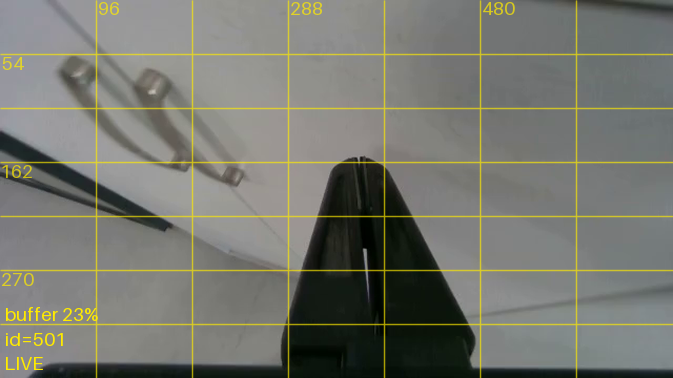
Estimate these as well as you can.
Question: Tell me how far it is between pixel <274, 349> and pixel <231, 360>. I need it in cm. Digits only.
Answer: 10.7

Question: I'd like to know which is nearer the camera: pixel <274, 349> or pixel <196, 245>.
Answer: pixel <274, 349>

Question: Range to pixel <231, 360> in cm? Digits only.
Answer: 78.1

